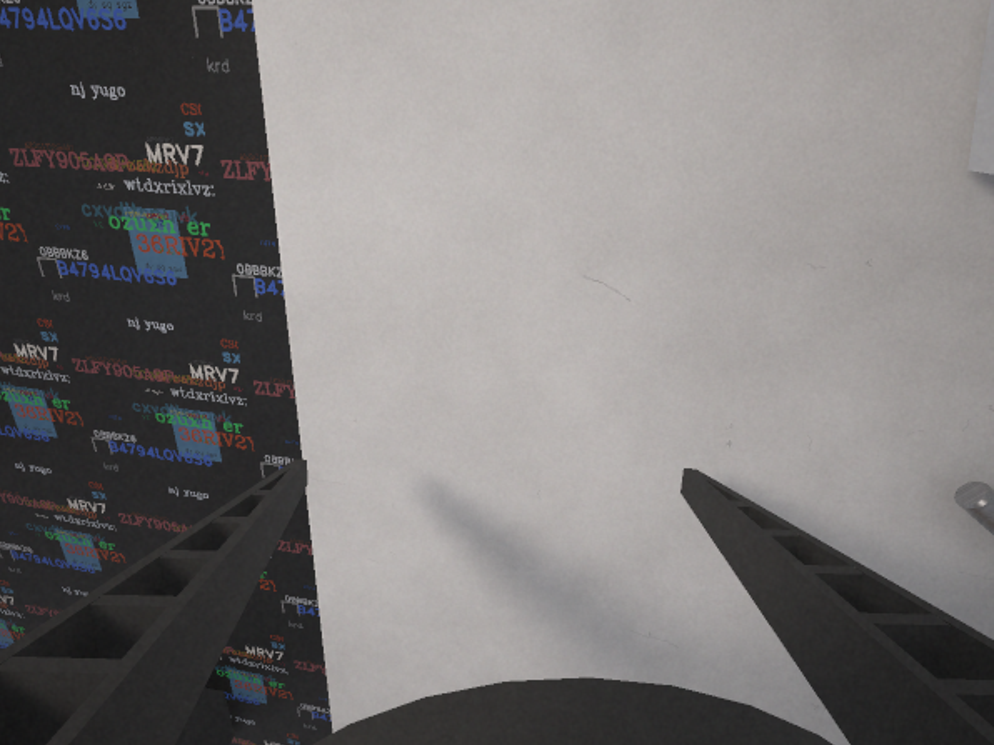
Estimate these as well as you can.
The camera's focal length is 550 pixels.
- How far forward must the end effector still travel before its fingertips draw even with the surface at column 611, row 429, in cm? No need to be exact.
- Around 2 cm.
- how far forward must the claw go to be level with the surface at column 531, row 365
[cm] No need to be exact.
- Around 2 cm.
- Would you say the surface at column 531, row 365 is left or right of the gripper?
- Right.
